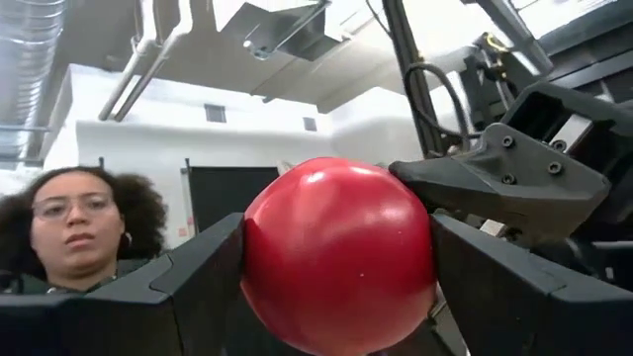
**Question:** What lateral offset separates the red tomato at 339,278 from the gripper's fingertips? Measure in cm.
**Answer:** left: 0.4 centimetres

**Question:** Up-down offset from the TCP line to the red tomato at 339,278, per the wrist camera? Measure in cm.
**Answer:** down: 0.2 centimetres

